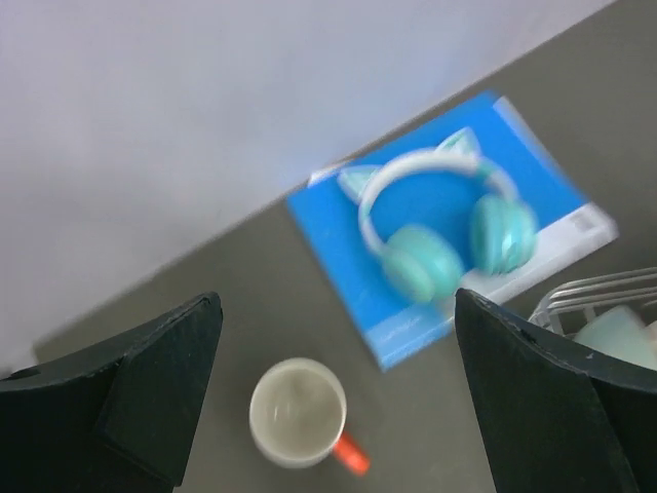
1. Vector, fingertips to the blue book, camera axes x right, y up, z forward, cm.
(19.4, 17.6, 36.6)
2. What are the coordinates, in cm, of the handle in a camera-centered frame with axes x right, y up, z forward?
(1.3, -18.7, 36.4)
3. How far and in which direction is the cup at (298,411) from the gripper's fingertips? Give it as x, y, z in cm using camera axes x right, y up, z forward.
(-3.2, -12.2, 19.5)
